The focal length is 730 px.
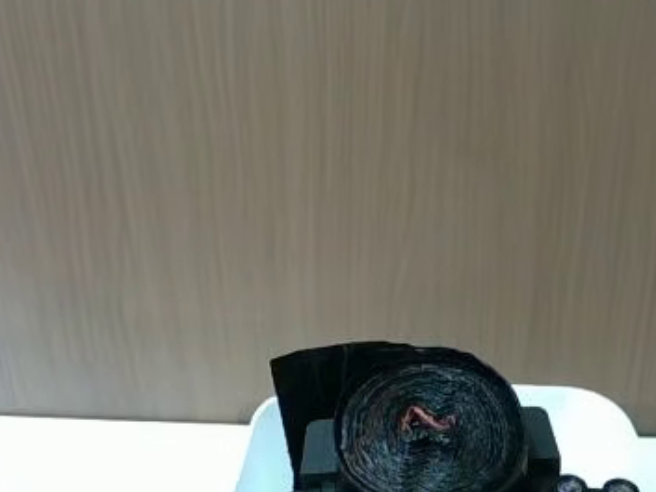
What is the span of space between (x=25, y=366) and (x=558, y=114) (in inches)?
16.46

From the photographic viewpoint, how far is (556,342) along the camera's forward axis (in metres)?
0.499

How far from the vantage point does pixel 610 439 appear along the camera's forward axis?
37.6 centimetres

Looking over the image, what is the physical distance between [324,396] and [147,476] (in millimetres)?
403

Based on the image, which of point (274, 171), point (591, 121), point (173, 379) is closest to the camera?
point (591, 121)

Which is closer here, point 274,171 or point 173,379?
point 274,171

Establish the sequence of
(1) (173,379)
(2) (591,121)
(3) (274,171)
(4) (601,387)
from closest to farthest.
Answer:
(2) (591,121) < (3) (274,171) < (4) (601,387) < (1) (173,379)

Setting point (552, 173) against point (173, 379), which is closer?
point (552, 173)

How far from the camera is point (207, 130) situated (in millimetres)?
463

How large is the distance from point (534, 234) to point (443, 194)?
66 millimetres

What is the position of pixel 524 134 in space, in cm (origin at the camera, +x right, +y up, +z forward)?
(12.0, 6.8, 43.5)

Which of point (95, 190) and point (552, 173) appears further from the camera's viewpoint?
point (95, 190)

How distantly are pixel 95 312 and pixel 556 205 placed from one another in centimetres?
32.5

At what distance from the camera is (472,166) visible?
44.9cm

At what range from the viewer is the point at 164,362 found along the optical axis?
548mm

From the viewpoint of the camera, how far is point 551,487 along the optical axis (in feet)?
0.458

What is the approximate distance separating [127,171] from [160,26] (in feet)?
0.320

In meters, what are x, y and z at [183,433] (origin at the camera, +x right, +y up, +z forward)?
(-0.105, -0.138, 0.560)

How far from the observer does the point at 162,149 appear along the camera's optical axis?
472mm

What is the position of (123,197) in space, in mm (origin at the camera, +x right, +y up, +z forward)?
(-131, 32, 491)

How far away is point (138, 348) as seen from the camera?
1.786 feet

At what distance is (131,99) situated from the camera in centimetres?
46.0

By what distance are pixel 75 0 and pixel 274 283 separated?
0.213m
